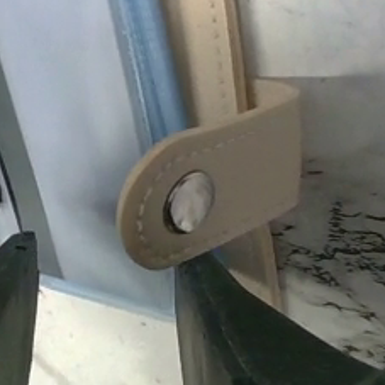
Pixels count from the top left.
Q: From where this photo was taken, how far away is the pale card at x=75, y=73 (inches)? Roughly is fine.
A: Roughly 6 inches.
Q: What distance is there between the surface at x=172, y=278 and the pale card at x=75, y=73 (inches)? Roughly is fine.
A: They're about 2 inches apart.
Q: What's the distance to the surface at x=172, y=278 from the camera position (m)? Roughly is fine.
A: Maybe 0.16 meters.
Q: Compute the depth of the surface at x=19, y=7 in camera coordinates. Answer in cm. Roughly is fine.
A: Estimated at 14 centimeters.
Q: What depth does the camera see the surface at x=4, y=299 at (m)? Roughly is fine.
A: 0.11 meters from the camera.
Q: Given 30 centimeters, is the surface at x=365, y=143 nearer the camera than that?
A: yes
